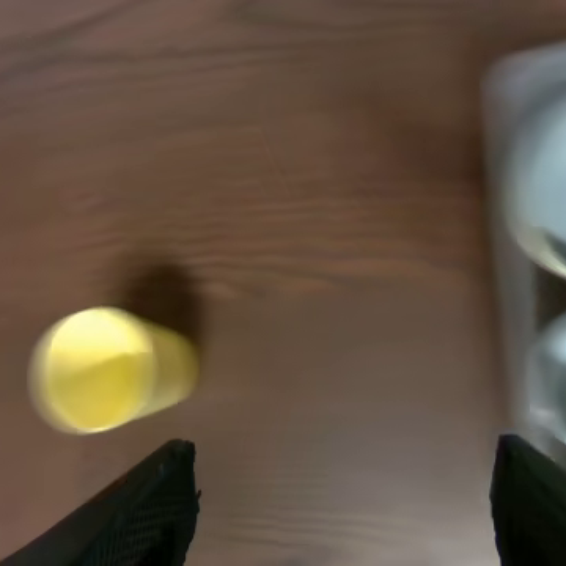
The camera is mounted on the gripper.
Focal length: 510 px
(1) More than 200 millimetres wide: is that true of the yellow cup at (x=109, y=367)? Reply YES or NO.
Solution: NO
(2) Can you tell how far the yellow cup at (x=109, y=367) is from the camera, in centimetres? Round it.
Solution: 36 centimetres
